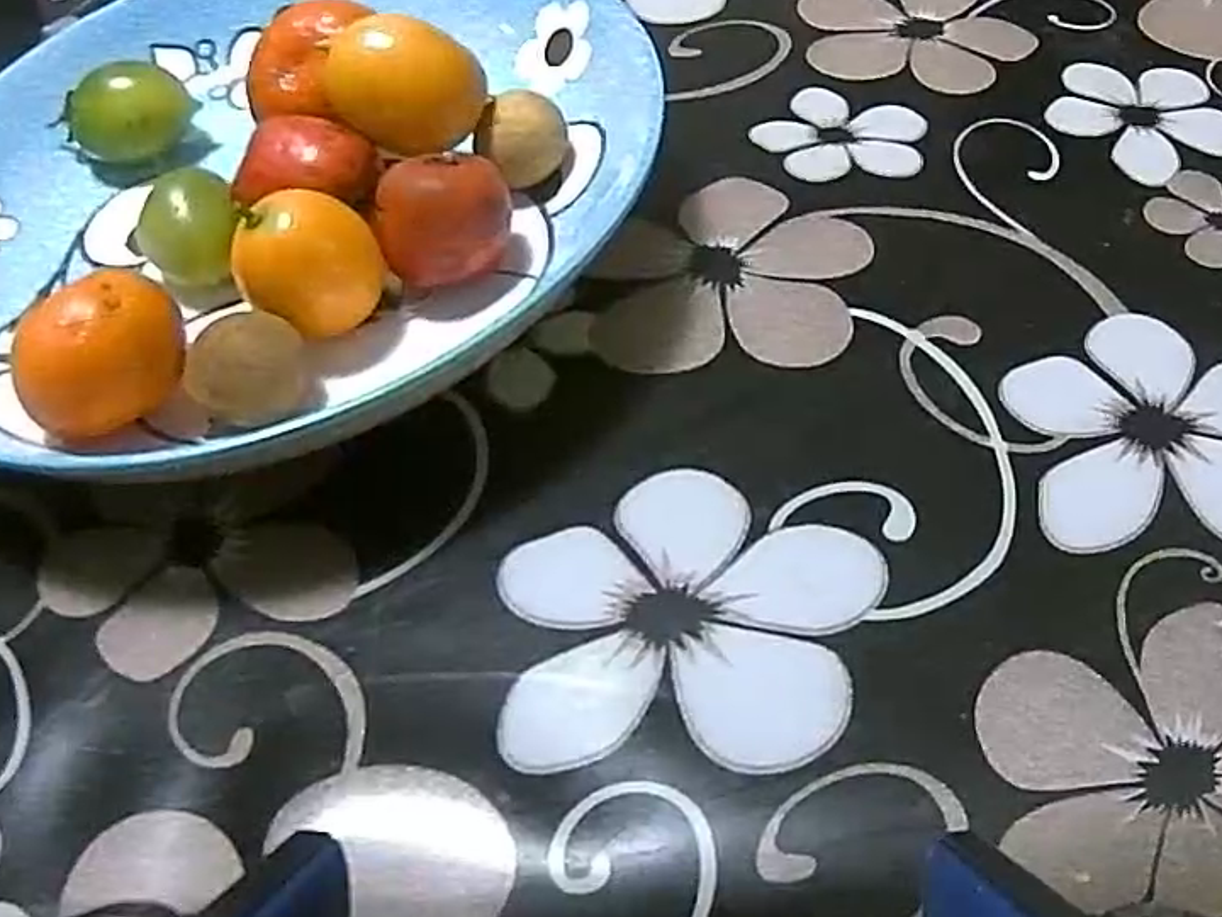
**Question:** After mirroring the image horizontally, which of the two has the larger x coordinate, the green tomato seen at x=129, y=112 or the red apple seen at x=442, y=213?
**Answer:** The green tomato

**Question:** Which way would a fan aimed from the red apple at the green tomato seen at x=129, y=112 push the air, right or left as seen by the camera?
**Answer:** Left

